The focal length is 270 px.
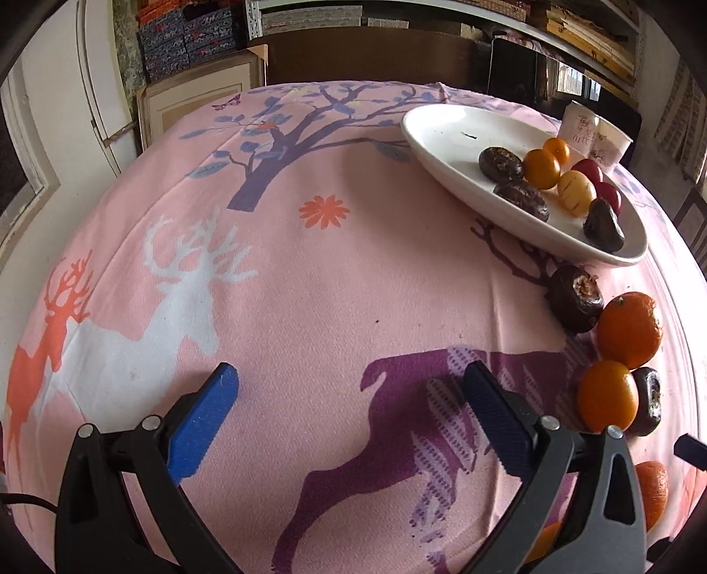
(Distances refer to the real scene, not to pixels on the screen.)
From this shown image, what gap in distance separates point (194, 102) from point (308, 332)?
3.973ft

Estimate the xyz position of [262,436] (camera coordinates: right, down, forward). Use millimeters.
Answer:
(-36, 60, 96)

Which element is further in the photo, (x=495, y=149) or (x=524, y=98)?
(x=524, y=98)

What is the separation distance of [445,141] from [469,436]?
0.255m

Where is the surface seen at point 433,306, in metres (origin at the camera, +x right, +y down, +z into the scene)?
(0.041, 0.008, 0.131)

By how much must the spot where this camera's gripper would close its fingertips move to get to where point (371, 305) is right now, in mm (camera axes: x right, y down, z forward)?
(11, -27, 1)

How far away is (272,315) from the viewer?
12.9 cm

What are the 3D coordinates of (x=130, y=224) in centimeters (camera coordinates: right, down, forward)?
(-18.4, -5.5, 16.8)

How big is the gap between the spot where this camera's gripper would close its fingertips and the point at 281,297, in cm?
4.6

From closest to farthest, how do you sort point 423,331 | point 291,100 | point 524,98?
point 423,331
point 291,100
point 524,98

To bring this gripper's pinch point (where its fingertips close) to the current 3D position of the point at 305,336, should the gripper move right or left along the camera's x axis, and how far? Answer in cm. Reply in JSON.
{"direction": "left", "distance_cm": 2.0}

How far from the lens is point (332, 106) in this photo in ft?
1.017

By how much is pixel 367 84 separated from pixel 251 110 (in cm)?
20.8

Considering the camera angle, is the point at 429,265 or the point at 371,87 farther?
the point at 371,87

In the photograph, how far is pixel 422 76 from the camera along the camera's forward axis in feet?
2.576

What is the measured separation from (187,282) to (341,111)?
0.943ft

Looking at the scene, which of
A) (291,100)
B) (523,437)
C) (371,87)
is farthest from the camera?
(371,87)

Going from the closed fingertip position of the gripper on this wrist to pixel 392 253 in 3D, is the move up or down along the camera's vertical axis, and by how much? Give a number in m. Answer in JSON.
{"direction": "up", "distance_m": 0.056}

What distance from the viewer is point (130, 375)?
4.09 inches

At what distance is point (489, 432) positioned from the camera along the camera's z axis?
8.1 centimetres

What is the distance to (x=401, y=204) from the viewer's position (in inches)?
6.93

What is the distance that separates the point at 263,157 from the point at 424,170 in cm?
14.6

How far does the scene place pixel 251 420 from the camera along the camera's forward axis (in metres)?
0.100

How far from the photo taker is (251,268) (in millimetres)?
145

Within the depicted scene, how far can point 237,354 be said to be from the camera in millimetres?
117

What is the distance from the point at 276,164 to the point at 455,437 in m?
0.233

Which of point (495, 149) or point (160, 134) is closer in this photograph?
point (495, 149)
